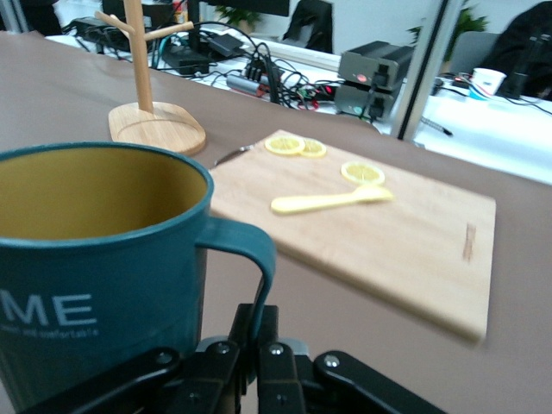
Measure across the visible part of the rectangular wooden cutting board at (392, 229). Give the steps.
Actual size ≈ 32.4 cm
Edge pixels: (234, 158), (490, 273)
Apparent size = √((490 - 234)² + (273 - 158)²) = 281 px
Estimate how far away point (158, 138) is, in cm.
50.2
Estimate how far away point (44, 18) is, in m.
1.07
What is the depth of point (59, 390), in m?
0.10
